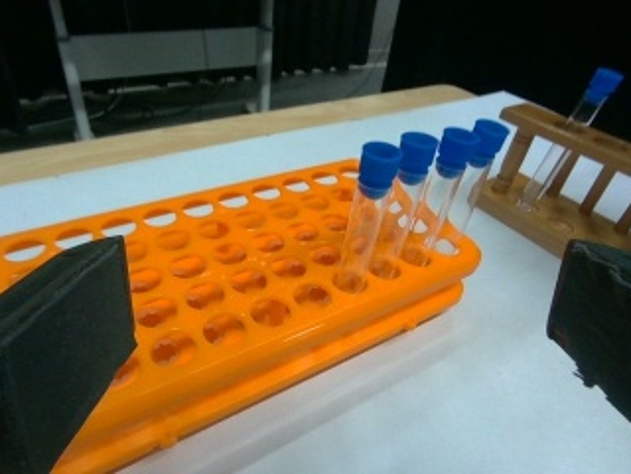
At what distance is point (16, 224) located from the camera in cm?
28.8

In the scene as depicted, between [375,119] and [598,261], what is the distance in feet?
1.487

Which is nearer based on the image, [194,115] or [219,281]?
[219,281]

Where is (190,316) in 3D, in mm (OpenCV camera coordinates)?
(-55, 35, 185)

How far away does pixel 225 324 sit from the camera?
188 mm

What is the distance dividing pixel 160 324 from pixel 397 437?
0.122m

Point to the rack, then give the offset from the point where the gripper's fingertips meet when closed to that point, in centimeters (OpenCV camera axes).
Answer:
[227,297], offset (-4.7, 2.1, 8.3)

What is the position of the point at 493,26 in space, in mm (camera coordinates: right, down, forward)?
(489, -578, 1188)

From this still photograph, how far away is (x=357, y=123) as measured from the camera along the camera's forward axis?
1.619 feet

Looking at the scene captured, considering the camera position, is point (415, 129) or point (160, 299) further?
point (415, 129)

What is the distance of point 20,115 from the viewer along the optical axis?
1.366 m

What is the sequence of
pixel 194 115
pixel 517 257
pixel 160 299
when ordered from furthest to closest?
pixel 194 115, pixel 517 257, pixel 160 299

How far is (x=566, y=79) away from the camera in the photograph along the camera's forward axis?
40.54 inches

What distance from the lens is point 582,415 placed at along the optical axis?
0.227 m

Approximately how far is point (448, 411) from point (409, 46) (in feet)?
4.806

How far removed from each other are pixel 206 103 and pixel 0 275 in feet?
6.431

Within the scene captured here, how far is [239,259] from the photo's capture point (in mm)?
226

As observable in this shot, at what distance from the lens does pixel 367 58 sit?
2.707 metres
